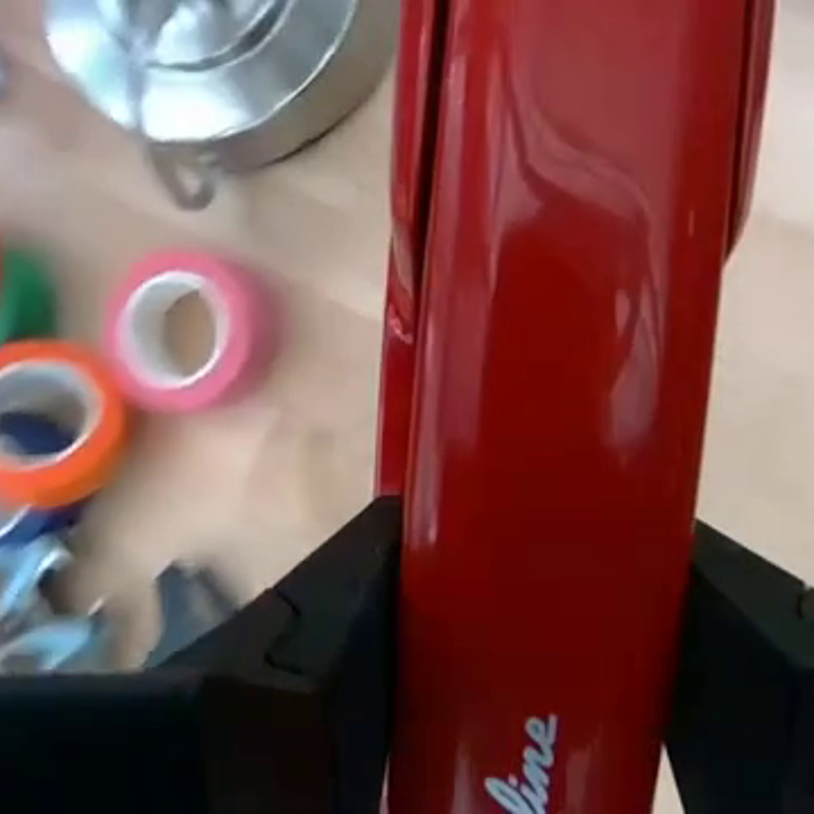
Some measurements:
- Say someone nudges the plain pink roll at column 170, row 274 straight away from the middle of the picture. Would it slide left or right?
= left
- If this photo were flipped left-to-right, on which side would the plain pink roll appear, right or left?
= right
